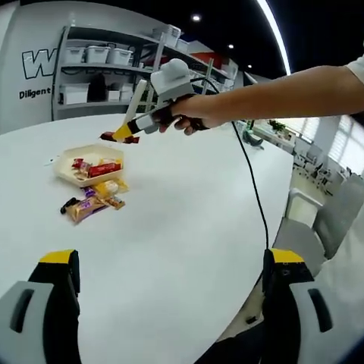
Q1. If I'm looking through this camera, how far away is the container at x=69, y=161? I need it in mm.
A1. About 393 millimetres

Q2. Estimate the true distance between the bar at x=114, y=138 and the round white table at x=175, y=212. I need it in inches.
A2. About 8.1 inches

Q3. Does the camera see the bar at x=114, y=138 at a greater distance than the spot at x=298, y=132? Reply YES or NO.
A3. NO

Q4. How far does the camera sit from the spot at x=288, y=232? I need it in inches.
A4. About 28.2 inches

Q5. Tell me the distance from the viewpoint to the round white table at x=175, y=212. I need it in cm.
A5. About 34.6 centimetres

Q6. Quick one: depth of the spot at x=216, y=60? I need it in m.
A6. About 3.655 metres

